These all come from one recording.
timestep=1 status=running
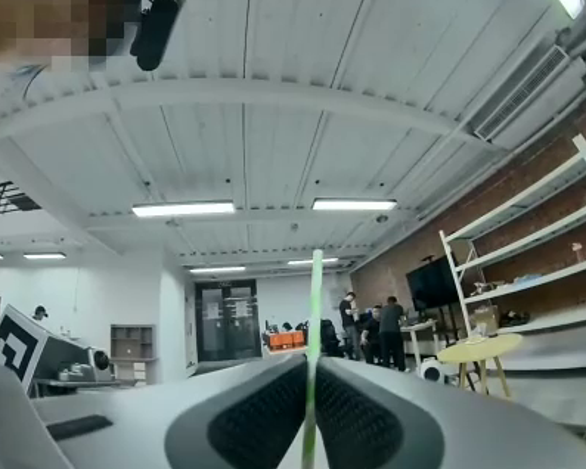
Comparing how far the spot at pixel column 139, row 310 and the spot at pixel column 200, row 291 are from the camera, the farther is the spot at pixel column 200, row 291.
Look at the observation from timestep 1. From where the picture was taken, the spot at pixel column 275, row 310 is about 16.6 feet away.
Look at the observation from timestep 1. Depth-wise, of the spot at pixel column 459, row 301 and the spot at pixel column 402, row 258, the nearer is the spot at pixel column 459, row 301.
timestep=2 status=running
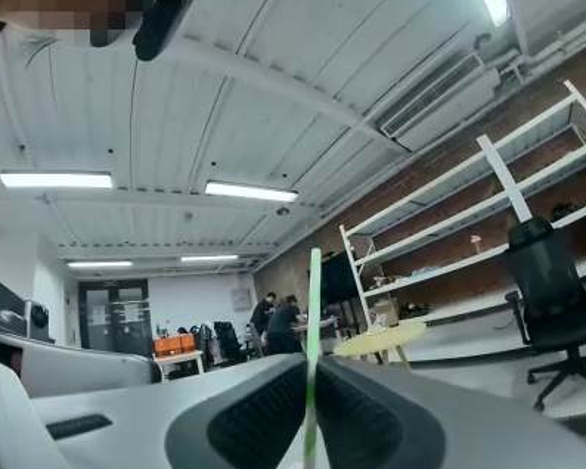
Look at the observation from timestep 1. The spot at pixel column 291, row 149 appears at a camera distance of 7.5 feet.
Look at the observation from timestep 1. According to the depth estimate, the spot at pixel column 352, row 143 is 7.4 feet from the camera.
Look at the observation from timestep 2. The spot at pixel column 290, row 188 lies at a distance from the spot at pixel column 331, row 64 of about 6.3 feet.
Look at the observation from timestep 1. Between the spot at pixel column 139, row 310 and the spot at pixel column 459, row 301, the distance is 16.6 feet.
